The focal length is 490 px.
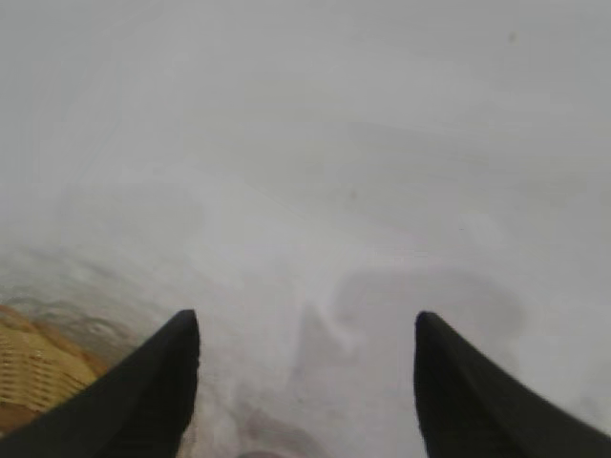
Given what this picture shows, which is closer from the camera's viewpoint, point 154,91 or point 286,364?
point 286,364

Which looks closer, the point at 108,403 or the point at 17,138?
the point at 108,403

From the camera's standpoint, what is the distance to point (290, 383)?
0.23 metres

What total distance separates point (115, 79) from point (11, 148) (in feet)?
0.26

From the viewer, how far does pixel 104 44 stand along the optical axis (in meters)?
0.32

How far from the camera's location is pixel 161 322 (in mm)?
257

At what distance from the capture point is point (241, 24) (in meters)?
0.30

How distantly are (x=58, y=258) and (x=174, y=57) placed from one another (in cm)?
13.9

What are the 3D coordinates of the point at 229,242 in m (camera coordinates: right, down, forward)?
(-0.042, 0.013, 0.263)

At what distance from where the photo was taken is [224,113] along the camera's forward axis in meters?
0.29

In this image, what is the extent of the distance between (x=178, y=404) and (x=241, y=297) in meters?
0.15

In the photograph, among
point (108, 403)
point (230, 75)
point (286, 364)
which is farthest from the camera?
point (230, 75)

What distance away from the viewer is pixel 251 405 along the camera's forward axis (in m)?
0.24

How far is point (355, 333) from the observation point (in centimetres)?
23.5

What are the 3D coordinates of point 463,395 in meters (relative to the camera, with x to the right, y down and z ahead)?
(0.028, 0.032, 0.090)

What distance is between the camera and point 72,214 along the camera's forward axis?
11.40 inches

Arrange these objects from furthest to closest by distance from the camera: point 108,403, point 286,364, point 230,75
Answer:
point 230,75, point 286,364, point 108,403

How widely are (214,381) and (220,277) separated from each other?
5.2 cm

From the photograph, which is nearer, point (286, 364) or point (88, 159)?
point (286, 364)

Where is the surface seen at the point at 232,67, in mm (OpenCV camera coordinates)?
(-46, -91, 296)

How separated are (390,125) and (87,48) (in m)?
0.21

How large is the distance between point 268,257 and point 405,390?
93 mm

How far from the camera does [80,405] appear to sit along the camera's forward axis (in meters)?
0.08
